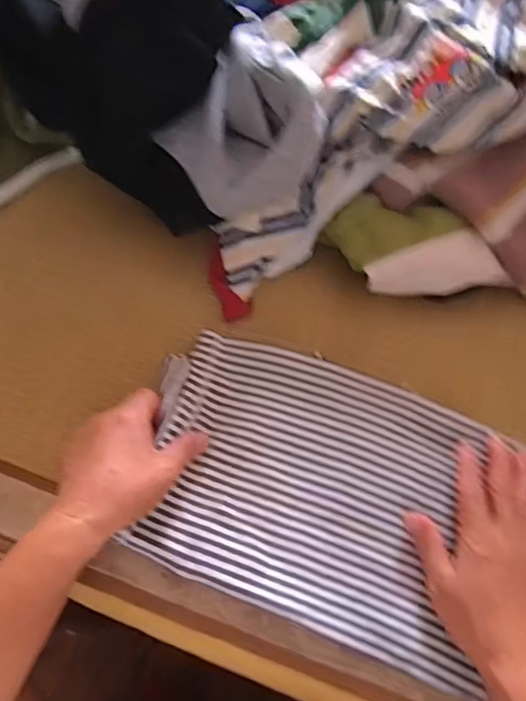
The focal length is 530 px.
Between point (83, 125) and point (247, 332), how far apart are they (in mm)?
238

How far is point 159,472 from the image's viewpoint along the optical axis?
0.381 meters

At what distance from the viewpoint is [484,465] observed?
433 millimetres

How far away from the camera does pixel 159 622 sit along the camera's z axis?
0.411 metres

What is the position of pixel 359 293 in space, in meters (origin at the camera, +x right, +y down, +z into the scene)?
(0.093, -0.055, 0.510)

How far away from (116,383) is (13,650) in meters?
0.221

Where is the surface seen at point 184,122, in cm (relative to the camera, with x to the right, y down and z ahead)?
(-6.8, -19.7, 45.5)

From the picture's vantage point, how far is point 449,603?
38.9cm

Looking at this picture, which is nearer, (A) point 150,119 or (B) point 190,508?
(B) point 190,508

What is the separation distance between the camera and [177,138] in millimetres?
456

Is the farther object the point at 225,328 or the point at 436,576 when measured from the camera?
the point at 225,328

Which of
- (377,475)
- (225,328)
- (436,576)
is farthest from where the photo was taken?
(225,328)

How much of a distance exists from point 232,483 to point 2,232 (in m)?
0.339

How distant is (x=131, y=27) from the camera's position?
1.414 ft

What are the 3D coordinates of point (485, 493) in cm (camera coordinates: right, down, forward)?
(17.6, 11.4, 41.9)

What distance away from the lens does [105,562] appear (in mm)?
406

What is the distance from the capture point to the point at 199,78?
1.488 ft

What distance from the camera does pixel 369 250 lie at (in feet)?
1.545

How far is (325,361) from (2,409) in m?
0.291

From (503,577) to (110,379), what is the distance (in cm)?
35.4

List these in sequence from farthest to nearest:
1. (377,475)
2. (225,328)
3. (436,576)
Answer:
(225,328), (377,475), (436,576)

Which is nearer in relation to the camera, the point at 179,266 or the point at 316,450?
the point at 316,450

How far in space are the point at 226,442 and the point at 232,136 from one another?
0.268 m
